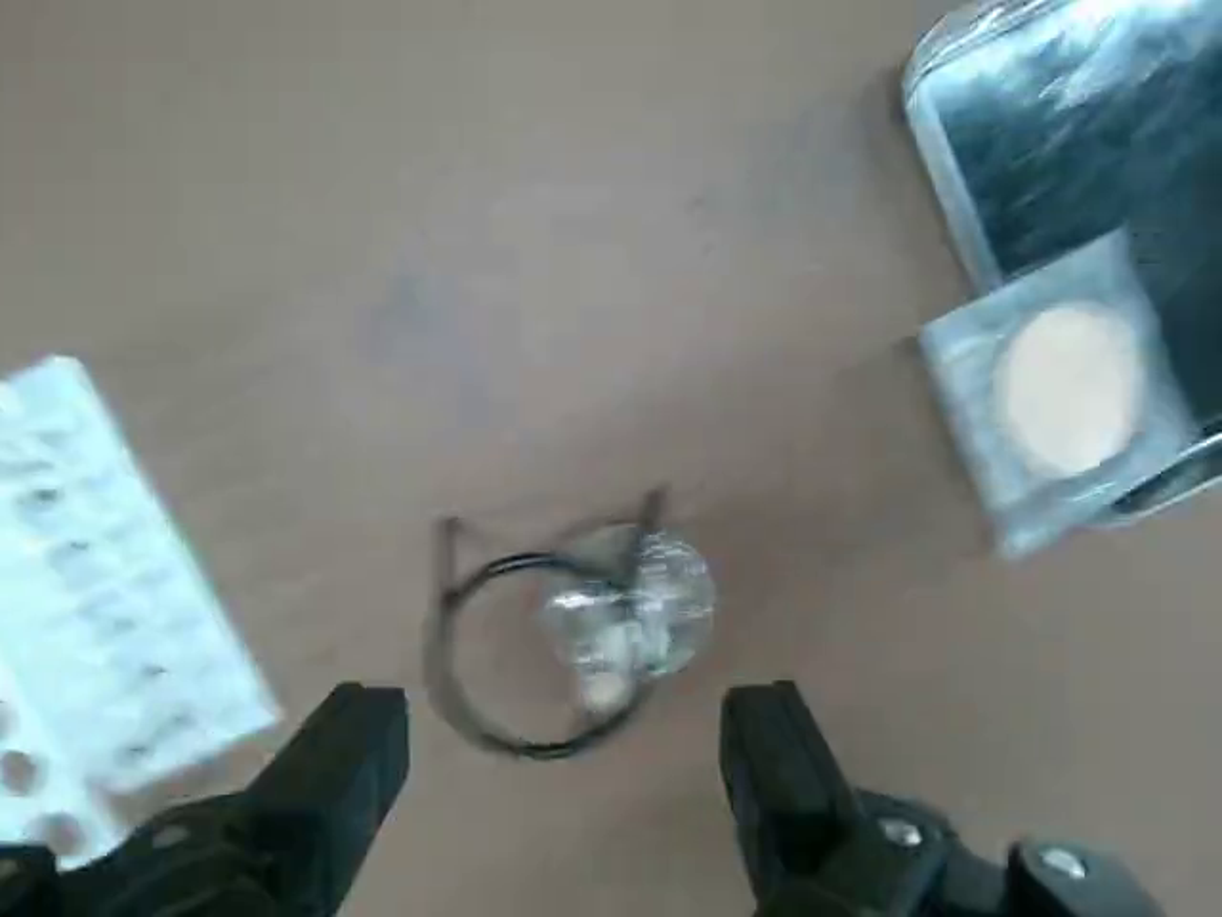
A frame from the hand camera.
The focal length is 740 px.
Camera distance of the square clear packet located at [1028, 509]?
360 millimetres

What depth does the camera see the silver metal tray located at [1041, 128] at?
364 millimetres

